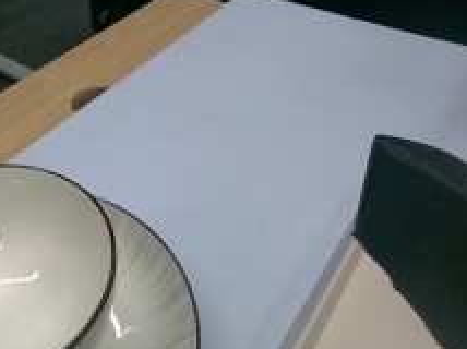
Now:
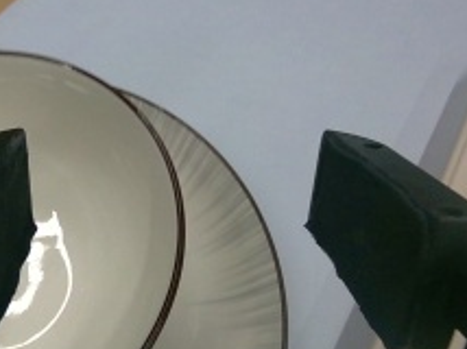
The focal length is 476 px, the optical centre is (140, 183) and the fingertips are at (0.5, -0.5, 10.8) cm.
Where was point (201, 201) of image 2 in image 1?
[151, 278]
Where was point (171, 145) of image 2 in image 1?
[131, 237]
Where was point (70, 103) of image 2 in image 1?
[47, 192]
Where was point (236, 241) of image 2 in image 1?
[172, 304]
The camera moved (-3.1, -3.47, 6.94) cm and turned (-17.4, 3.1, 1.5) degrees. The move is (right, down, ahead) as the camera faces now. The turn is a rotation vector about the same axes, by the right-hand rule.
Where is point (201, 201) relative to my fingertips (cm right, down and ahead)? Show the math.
Same point in image 1: (151, 278)
Lens distortion: small
With the camera's turn undone = (151, 278) rotated by (17.4, -3.1, -1.5) degrees = (126, 132)
Shift in x = 126 − 201 = -75 px
Pixels from centre = 126 − 140 = -14 px
Depth = (focal length × move right − pixels from centre × move ahead) / shift = (476 × (-3.1) − (-14) × 6.94) / (-75) = (-1475.6 − (-97.16)) / (-75) = -1378.44 / (-75) = 18.4 cm
Right of the camera = (x − centre x) × depth / focal length = (201 − 140) × 18.4 / 476 = 2.4 cm
Down from the camera = (y − centre y) × depth / focal length = (201 − 183) × 18.4 / 476 = 0.7 cm
From the fingertips = (right, down, depth) − fingertips = (2.4, 0.7, 18.4) − (0.5, -0.5, 10.8) = (1.9, 1.2, 7.6) cm
Between the fingers? no
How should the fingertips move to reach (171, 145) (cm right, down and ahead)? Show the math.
Same point in image 1: (131, 237)
Lens distortion: small
With the camera's turn undone = (131, 237) rotated by (17.4, -3.1, -1.5) degrees = (104, 92)
Shift in x = 104 − 171 = -67 px
Pixels from centre = 104 − 140 = -36 px
Depth = (focal length × move right − pixels from centre × move ahead) / shift = (476 × (-3.1) − (-36) × 6.94) / (-67) = (-1475.6 − (-249.84)) / (-67) = -1225.76 / (-67) = 18.3 cm
Right of the camera = (x − centre x) × depth / focal length = (171 − 140) × 18.3 / 476 = 1.2 cm
Down from the camera = (y − centre y) × depth / focal length = (145 − 183) × 18.3 / 476 = -1.5 cm
From the fingertips = (right, down, depth) − fingertips = (1.2, -1.5, 18.3) − (0.5, -0.5, 10.8) = (0.7, -1.0, 7.5) cm
Between the fingers? no
